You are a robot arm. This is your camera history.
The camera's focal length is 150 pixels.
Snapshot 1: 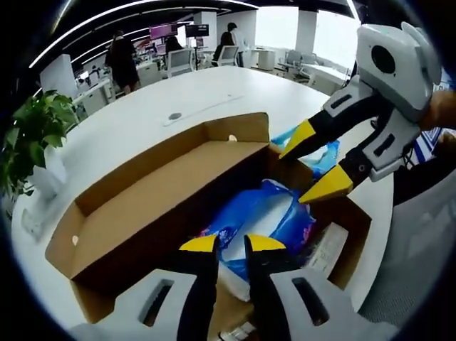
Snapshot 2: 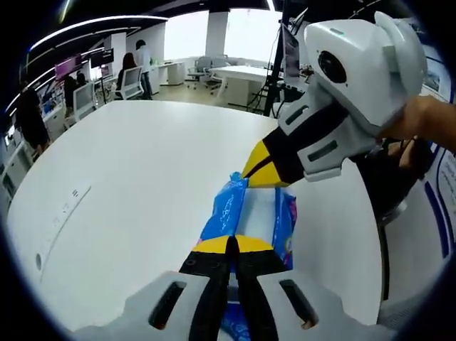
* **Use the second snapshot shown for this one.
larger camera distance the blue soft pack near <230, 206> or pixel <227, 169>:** pixel <227, 169>
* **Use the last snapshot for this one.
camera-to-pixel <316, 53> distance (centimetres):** 6.2
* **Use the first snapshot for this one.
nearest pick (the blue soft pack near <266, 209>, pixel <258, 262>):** pixel <258, 262>
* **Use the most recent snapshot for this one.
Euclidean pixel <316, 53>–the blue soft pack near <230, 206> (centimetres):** 13.8
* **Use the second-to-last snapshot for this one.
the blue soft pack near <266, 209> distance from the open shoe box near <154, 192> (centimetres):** 12.9
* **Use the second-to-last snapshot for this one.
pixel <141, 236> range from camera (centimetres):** 10.5
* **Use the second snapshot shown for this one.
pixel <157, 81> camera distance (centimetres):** 315.8
